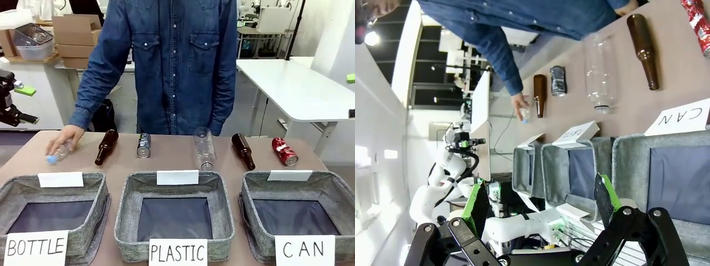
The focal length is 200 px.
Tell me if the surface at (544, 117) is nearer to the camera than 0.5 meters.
no
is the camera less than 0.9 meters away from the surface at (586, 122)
yes
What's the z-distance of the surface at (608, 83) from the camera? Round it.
0.55 meters
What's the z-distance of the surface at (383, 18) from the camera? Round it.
3.25 meters
